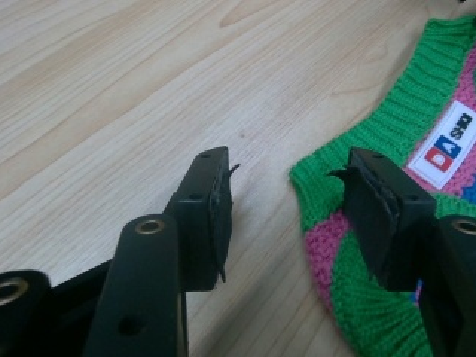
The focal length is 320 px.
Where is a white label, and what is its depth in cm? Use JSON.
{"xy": [441, 155], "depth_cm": 12.2}
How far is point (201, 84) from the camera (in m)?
0.139
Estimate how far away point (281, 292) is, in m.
0.106
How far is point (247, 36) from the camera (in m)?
0.151
